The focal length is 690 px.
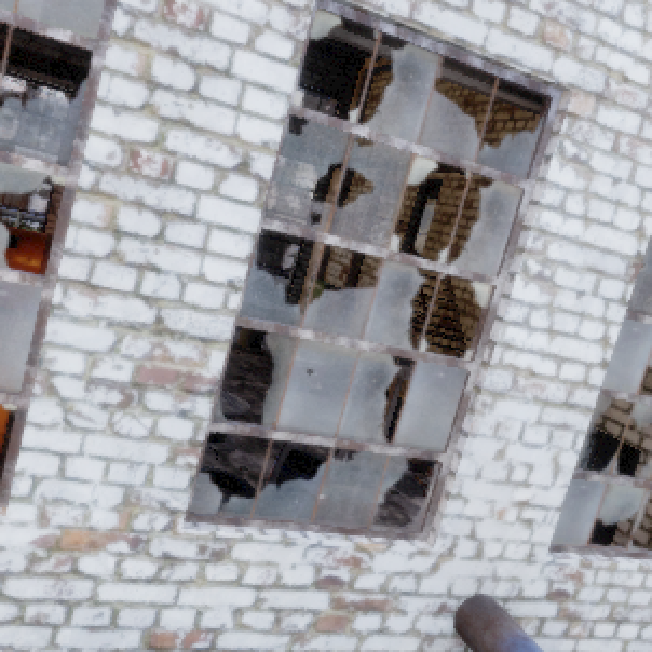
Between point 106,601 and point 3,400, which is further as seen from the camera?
point 106,601

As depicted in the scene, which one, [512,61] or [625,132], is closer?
[512,61]

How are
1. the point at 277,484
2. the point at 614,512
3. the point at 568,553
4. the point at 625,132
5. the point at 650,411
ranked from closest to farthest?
the point at 625,132 → the point at 568,553 → the point at 277,484 → the point at 650,411 → the point at 614,512

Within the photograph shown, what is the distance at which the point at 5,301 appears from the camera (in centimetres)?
1832

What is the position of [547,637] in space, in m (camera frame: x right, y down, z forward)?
(2.73, 3.87, 8.88)

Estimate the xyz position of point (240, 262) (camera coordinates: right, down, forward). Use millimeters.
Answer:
(-795, -591, 6281)

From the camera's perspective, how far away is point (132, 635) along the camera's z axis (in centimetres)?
679

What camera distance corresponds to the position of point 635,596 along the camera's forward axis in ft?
30.5

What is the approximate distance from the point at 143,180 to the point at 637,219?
17.8 feet

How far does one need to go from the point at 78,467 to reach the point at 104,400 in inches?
26.0

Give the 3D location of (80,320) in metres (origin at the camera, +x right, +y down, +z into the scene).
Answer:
(-2.13, -0.05, 5.88)

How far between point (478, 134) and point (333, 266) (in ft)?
27.3

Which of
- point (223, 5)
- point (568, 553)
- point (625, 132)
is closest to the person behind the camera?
point (223, 5)

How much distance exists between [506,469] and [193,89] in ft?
17.4

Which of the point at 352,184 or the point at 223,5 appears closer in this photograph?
the point at 223,5

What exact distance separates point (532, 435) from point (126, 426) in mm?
4526

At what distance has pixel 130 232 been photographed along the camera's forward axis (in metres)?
5.86

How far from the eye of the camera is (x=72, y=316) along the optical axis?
19.2 feet

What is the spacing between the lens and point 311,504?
9696 millimetres

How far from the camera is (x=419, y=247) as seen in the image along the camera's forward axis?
3341 centimetres

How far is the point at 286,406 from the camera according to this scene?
16801 mm

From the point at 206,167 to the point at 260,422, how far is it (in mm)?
9793

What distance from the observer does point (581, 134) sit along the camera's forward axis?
730 cm
